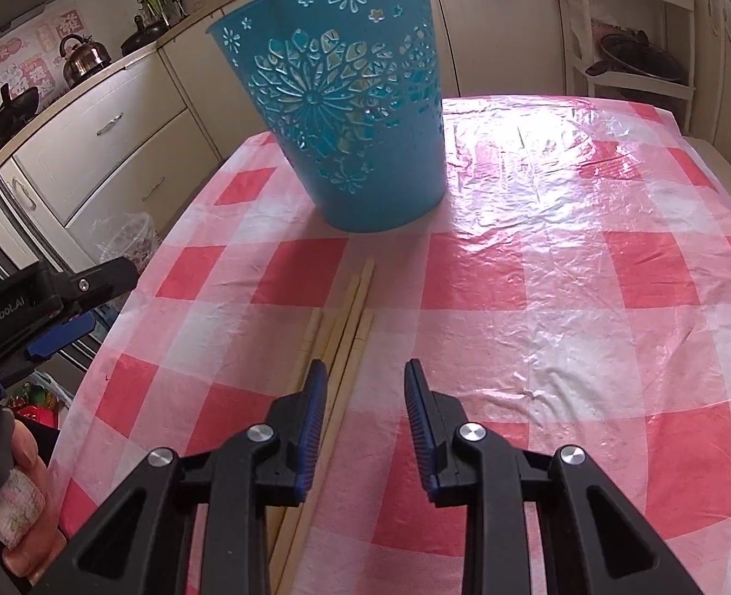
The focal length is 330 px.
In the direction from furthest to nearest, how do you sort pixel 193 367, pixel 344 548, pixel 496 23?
pixel 496 23 → pixel 193 367 → pixel 344 548

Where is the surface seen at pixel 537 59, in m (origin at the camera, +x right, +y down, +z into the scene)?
(0.533, -0.727, 0.726)

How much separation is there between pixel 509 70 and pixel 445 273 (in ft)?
3.328

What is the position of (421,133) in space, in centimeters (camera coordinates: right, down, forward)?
(3.1, -9.1, 16.8)

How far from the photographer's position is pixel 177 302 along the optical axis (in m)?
0.228

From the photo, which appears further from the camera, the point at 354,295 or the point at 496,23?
the point at 496,23

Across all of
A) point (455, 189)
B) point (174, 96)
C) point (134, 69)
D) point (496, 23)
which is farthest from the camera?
point (174, 96)

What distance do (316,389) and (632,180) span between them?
9.92 inches

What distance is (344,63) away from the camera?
0.122 m

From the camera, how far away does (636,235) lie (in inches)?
5.91

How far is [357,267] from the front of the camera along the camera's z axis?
0.200 m

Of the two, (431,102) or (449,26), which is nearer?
(431,102)

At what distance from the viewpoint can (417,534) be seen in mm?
103

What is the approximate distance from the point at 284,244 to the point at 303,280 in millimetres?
43

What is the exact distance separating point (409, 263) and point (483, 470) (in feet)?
0.456

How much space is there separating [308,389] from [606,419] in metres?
0.120

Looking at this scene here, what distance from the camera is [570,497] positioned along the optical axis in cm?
5.3

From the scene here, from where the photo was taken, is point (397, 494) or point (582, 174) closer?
point (397, 494)

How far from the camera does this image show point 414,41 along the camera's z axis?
0.412 feet

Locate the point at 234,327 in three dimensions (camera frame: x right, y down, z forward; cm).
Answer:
(-8.2, 1.9, 19.7)

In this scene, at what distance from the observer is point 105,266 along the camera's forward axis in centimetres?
12.4

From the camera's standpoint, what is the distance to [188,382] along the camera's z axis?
0.178 meters

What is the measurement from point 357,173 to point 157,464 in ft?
0.546
